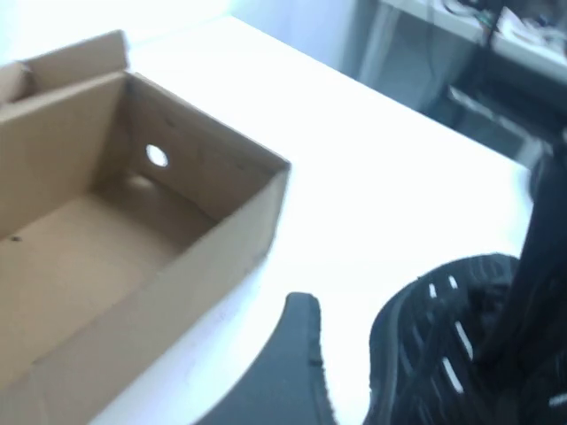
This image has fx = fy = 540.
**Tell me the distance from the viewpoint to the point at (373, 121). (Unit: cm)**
83.3 centimeters

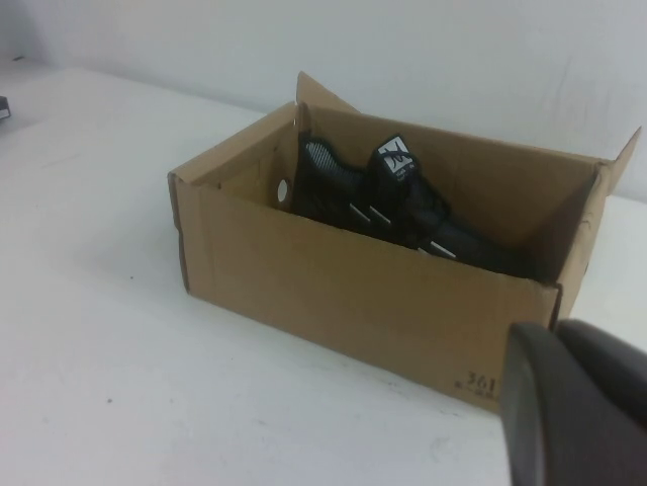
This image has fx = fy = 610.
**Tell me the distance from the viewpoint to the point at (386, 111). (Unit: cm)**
88.8 centimeters

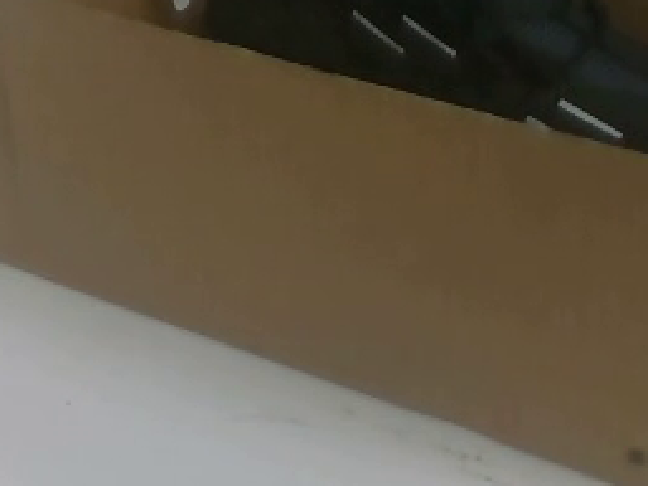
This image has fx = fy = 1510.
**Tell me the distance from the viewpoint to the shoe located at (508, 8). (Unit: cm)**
57.0 centimeters

